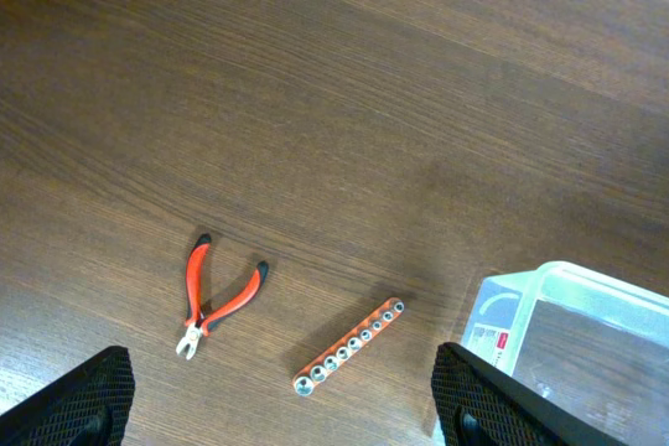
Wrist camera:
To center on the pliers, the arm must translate left.
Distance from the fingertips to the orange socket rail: 28.2 cm.
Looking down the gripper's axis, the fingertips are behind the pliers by 21.1 cm.
